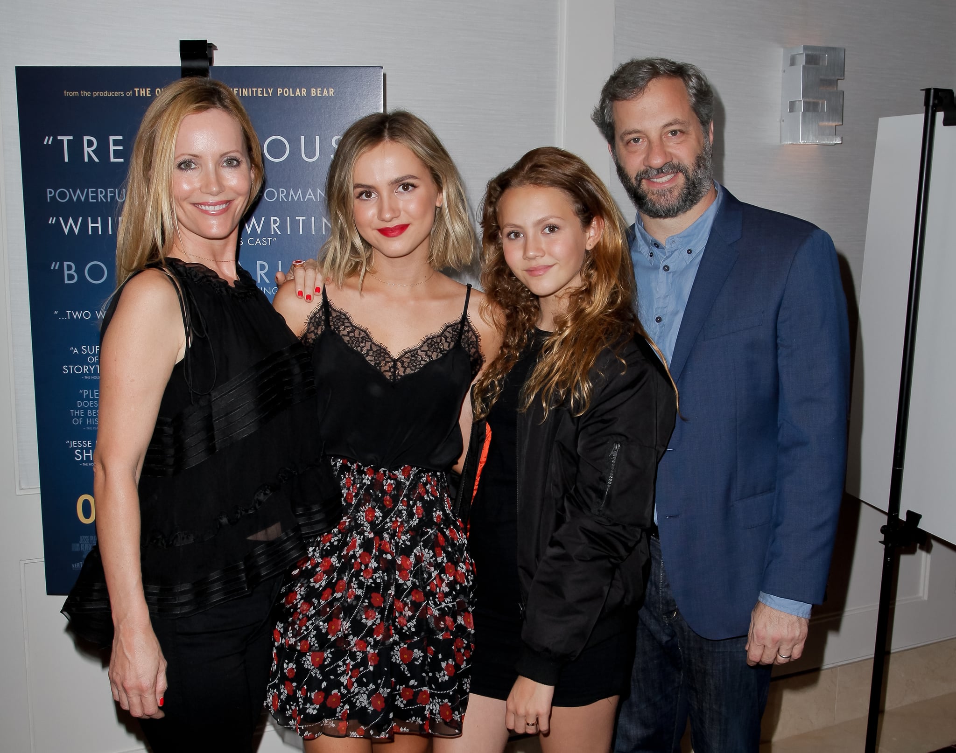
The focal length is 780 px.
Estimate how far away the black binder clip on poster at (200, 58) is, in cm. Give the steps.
Edge pixels: (179, 48), (217, 48)
Actual size ≈ 10.4 cm
Size in the image = 217 − 179 = 38 px
Depth = focal length × actual size / size in the image = 780 × 10.4 / 38 = 213.5 cm
